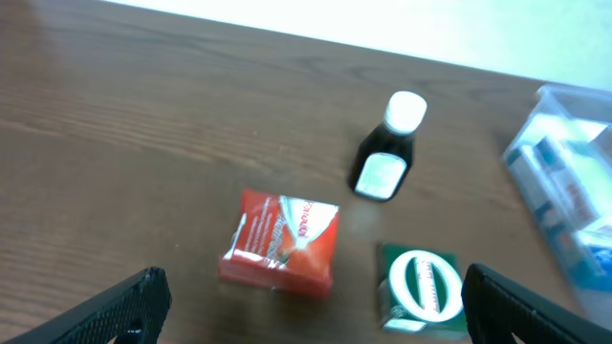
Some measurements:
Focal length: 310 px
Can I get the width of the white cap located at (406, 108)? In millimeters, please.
Best guess: 30 mm.

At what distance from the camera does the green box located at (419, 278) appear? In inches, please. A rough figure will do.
I'd estimate 9 in.

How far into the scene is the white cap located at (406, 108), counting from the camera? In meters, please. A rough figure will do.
Roughly 0.26 m from the viewpoint.

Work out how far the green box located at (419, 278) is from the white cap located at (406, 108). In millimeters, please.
~136 mm

